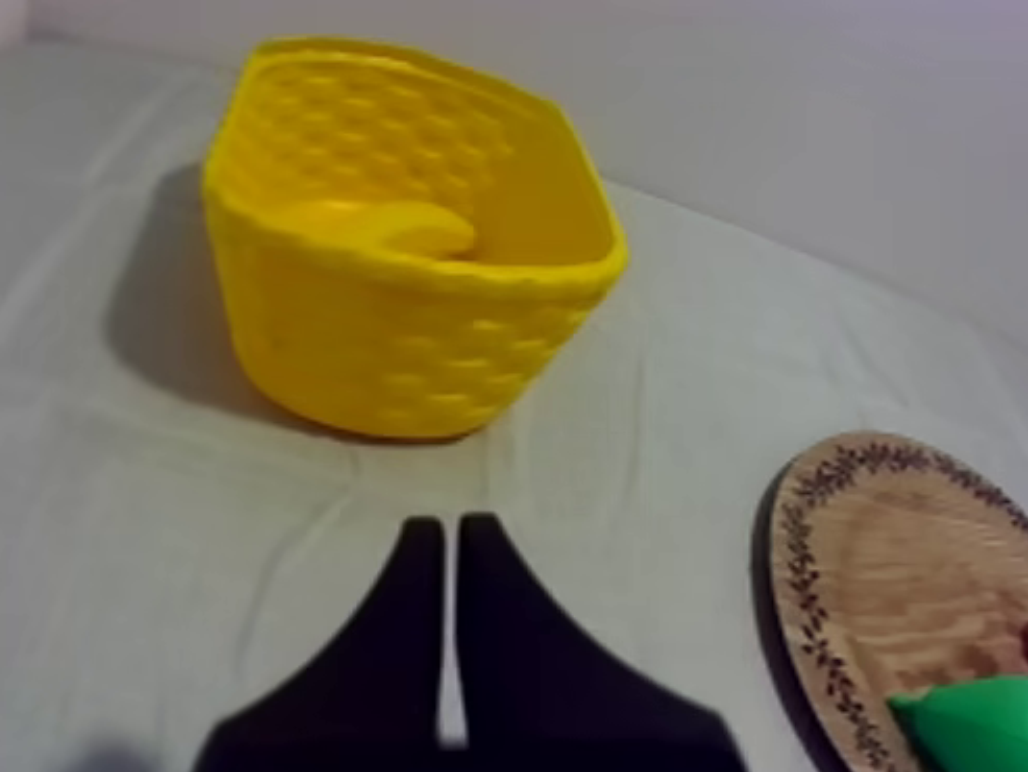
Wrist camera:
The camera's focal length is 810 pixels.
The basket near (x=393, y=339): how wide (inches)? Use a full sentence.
The physical width of the basket near (x=393, y=339) comes out to 7in.
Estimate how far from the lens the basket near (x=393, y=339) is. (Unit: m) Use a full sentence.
In this image, the depth of the basket near (x=393, y=339) is roughly 0.33m.
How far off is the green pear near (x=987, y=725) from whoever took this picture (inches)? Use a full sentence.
From the lens, the green pear near (x=987, y=725) is about 12in away.
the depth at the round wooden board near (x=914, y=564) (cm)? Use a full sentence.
The round wooden board near (x=914, y=564) lies at roughly 42cm from the camera.
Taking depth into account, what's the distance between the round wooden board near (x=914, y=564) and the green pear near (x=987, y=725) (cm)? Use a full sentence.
A straight line from the round wooden board near (x=914, y=564) to the green pear near (x=987, y=725) would be 15cm long.
